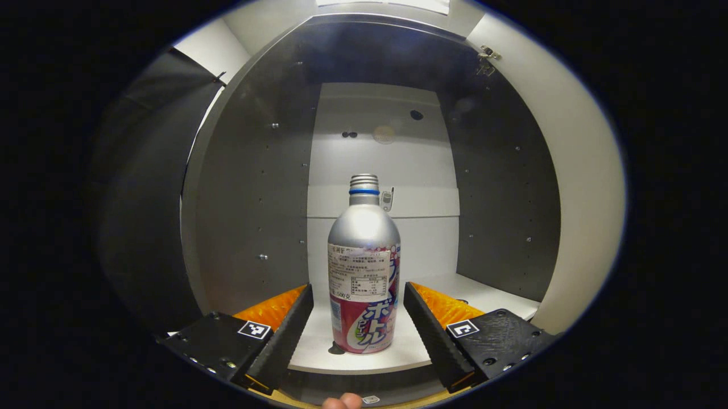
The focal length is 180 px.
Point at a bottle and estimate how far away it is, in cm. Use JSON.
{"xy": [364, 267], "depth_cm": 12.2}
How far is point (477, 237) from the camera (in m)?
0.314
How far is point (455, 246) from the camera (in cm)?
38.2
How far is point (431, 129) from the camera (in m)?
0.406
